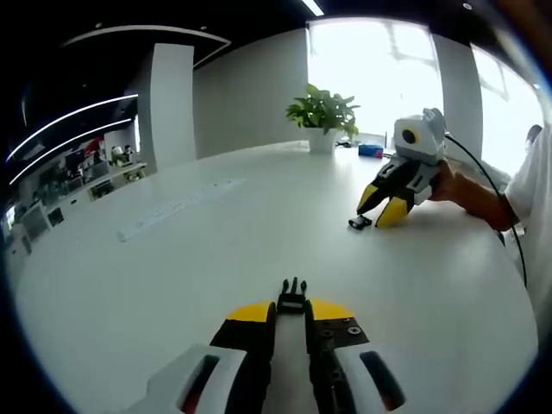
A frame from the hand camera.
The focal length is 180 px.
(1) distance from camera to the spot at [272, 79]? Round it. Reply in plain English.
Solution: Roughly 1.9m.
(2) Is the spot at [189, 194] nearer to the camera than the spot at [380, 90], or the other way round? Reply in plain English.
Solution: I'd say the spot at [189, 194].
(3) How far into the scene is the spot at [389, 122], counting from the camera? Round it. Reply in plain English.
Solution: Looks like 1.6m.
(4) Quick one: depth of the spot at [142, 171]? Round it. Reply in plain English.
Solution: Depth: 2.0m.
